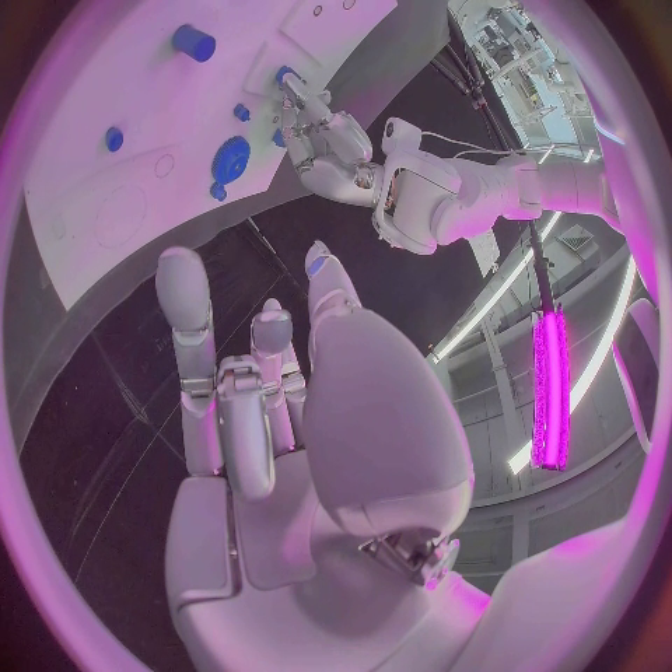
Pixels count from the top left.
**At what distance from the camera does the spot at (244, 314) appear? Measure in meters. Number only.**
0.789

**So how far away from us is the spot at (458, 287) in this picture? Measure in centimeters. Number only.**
100.2

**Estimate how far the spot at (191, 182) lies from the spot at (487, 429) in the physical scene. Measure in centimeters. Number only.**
338.1

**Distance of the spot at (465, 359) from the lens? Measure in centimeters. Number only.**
280.3

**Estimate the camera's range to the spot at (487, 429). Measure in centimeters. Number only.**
206.4

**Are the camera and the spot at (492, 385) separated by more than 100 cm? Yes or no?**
Yes.

